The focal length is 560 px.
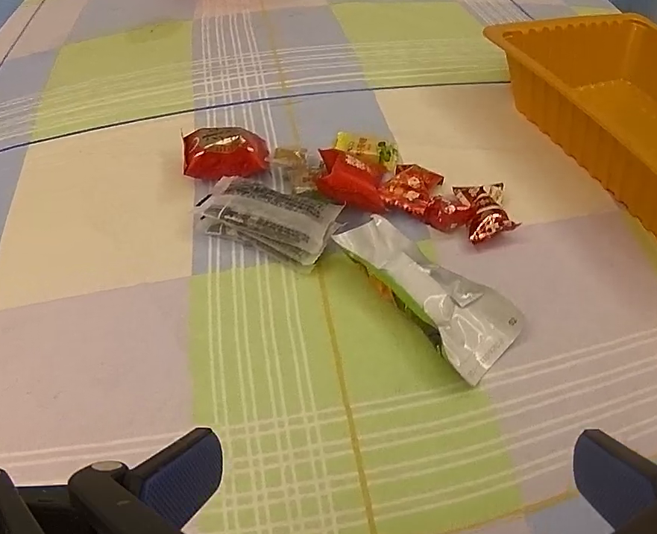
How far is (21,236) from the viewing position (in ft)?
1.146

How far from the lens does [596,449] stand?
111 mm

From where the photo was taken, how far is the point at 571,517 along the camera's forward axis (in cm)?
22.6

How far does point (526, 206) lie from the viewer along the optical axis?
360mm

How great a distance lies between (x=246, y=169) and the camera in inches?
14.40

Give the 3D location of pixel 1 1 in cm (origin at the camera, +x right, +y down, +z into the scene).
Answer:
(-55.3, -44.0, 72.8)

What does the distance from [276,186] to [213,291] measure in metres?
0.087

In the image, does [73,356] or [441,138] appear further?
[441,138]

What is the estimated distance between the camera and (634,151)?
303 mm

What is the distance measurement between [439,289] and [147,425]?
0.547 ft

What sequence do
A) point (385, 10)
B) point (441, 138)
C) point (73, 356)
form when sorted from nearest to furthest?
point (73, 356) < point (441, 138) < point (385, 10)

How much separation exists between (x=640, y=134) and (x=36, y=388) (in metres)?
0.491

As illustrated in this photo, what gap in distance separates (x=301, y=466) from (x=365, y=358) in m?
0.068

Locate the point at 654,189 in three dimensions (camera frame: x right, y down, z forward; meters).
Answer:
(0.206, -0.053, 0.311)

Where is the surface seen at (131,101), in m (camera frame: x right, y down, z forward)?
(-0.172, -0.143, 0.446)

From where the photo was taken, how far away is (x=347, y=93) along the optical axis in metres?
0.444

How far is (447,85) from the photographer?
0.456 metres

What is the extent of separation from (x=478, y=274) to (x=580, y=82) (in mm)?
266

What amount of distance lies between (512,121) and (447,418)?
10.49 inches

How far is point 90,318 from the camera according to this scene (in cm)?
30.5

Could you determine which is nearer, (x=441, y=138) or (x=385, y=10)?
(x=441, y=138)

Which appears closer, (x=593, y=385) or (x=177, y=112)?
(x=593, y=385)

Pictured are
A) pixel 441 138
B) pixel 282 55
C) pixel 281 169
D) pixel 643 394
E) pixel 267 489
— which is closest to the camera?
pixel 267 489
